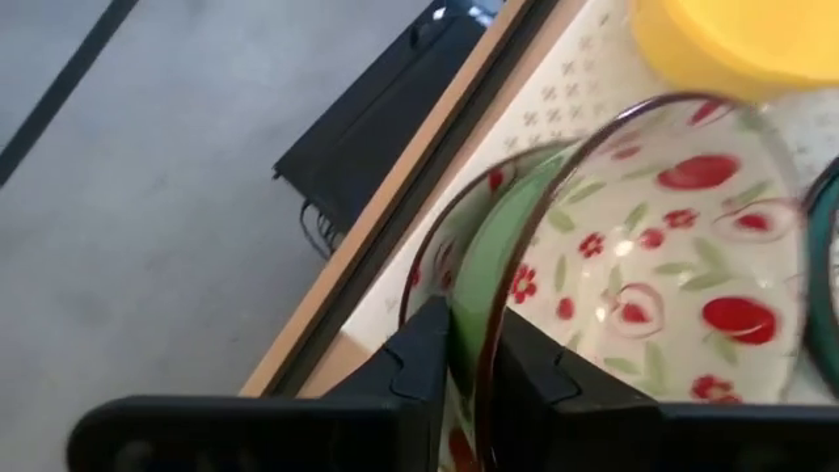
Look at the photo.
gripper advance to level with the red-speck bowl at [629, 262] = 34 millimetres
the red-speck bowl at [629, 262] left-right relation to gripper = right
